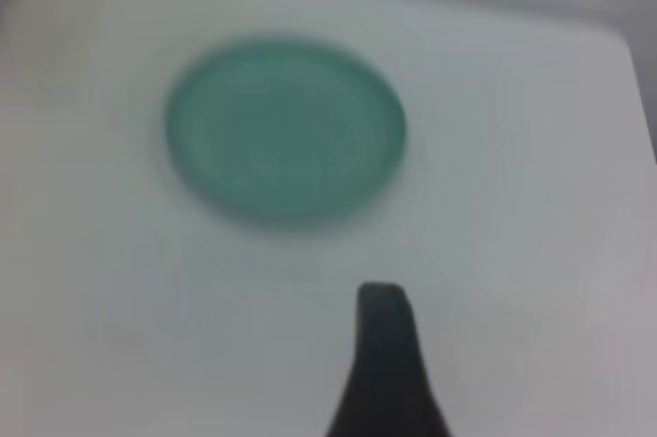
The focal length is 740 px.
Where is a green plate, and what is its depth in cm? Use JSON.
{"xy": [286, 130], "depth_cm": 63.4}
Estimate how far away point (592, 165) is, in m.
0.643
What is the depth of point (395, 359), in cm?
9.8
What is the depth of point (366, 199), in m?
0.591
